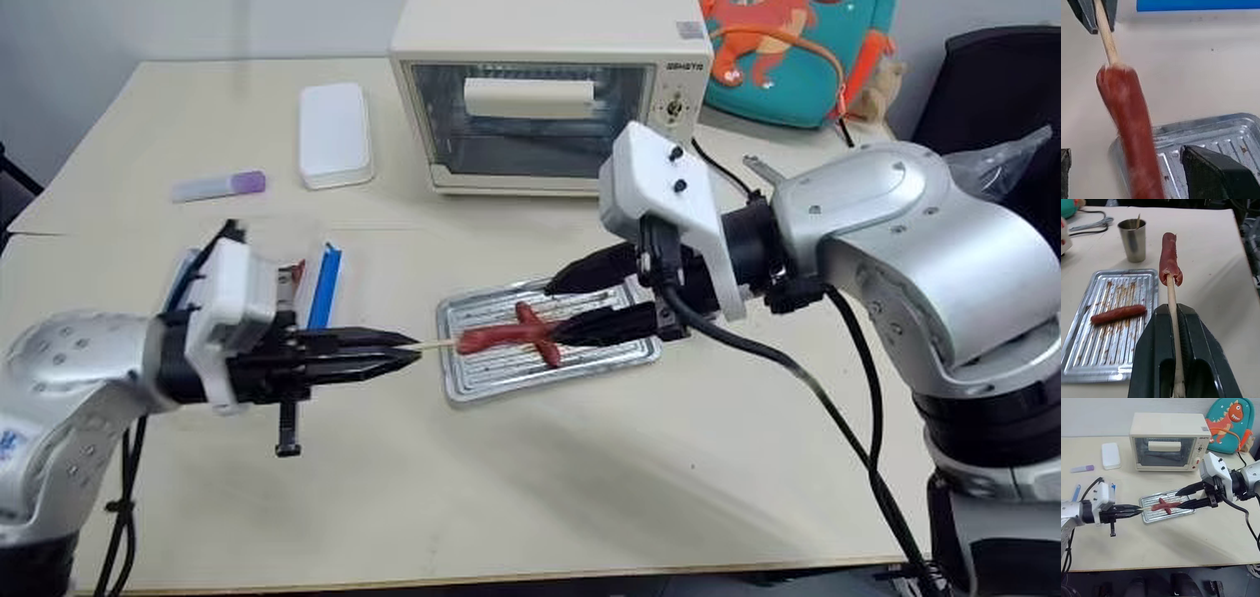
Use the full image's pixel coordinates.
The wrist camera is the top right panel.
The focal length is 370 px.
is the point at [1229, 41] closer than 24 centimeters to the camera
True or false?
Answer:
false
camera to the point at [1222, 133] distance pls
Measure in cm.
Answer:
32.0
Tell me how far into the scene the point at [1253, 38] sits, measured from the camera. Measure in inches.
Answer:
15.9
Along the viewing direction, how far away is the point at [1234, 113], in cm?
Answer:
33.4
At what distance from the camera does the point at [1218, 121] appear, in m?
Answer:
0.322
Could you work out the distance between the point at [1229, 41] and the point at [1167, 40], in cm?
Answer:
6.6
